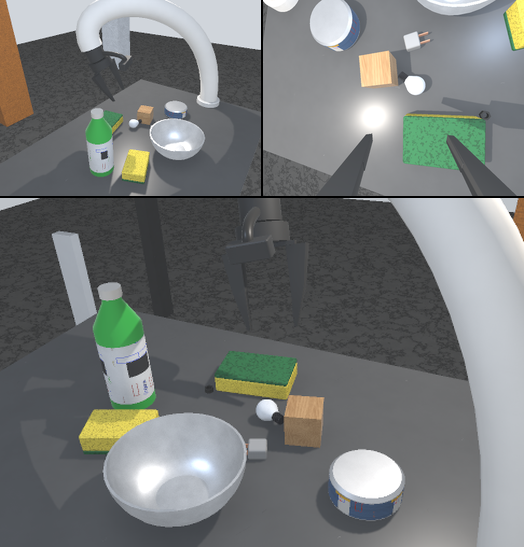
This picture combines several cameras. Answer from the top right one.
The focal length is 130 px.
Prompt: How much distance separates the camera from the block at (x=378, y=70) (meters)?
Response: Close to 0.190 meters.

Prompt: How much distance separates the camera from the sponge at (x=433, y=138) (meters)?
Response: Close to 0.188 meters.

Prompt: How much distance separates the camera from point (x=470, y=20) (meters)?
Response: Close to 0.201 meters.

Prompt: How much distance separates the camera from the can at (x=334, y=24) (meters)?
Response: Close to 0.220 meters.

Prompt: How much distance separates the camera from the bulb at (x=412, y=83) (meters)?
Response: Close to 0.195 meters.

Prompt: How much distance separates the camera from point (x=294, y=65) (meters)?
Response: Close to 0.286 meters.

